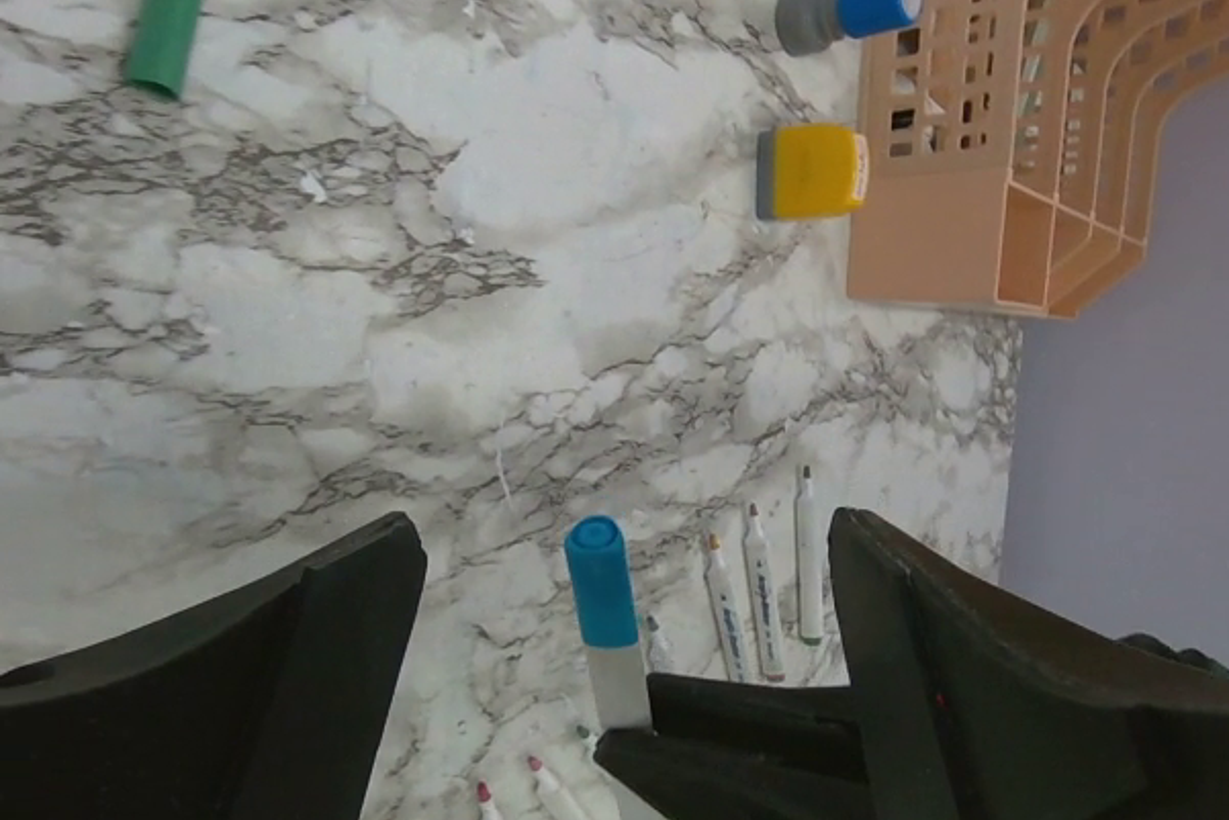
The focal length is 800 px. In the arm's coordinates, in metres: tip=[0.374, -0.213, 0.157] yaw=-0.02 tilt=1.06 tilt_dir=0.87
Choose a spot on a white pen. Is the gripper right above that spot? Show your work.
White pen: at (806, 518)
Going straight down, the gripper lands at: (288, 449)
Offset right in the picture ~ 0.298 m
Offset up in the picture ~ -0.079 m
Picture right, in the arm's axes = (cos(yaw), sin(yaw)) = (cos(-0.02), sin(-0.02)) = (1.000, -0.020)
Picture up, in the arm's axes = (-sin(yaw), cos(yaw)) = (0.020, 1.000)
Move = offset right * picture right + offset up * picture up = 0.298 * (1.000, -0.020) + (-0.079) * (0.020, 1.000) = (0.296, -0.085) m
New position = tip + move = (0.374, -0.213) + (0.296, -0.085) = (0.670, -0.298) m
Length of the move = sqrt(0.296**2 + (-0.085)**2) = 0.308 m
Lined up (within 0.02 m)? 0.308 >= 0.02, so no
